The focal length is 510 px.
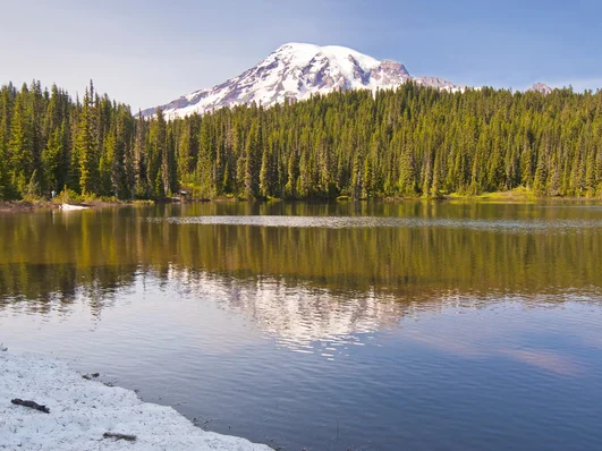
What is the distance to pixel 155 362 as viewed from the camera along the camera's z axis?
18575 millimetres

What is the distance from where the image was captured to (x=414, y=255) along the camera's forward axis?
45.7 metres

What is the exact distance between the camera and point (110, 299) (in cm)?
2882

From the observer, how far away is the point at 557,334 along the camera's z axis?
74.0 feet

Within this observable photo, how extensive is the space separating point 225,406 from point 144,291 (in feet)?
58.9

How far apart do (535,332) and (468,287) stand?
32.6 ft

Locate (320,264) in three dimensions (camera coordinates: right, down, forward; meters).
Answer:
(1.55, 3.16, 41.27)

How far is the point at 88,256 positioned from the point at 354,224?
4145 cm

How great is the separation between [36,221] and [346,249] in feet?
171

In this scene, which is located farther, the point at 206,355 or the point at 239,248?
the point at 239,248

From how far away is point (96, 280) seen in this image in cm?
3436

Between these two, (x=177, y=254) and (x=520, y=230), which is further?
(x=520, y=230)

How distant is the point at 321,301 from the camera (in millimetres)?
28275

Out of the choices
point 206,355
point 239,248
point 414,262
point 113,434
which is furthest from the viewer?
point 239,248

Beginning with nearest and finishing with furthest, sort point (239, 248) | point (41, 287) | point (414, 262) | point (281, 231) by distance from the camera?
point (41, 287), point (414, 262), point (239, 248), point (281, 231)

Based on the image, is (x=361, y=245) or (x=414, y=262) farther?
(x=361, y=245)

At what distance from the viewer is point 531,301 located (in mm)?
28866

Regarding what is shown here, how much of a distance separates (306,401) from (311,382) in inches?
58.6

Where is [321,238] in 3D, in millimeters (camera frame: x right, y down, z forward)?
(2311, 1486, 58019)

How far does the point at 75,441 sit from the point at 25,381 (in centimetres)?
496

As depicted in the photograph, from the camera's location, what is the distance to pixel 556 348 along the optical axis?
20.6 metres

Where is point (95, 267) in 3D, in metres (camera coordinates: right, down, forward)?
(-15.64, 3.25, 39.09)

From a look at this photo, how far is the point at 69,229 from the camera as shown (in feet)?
217
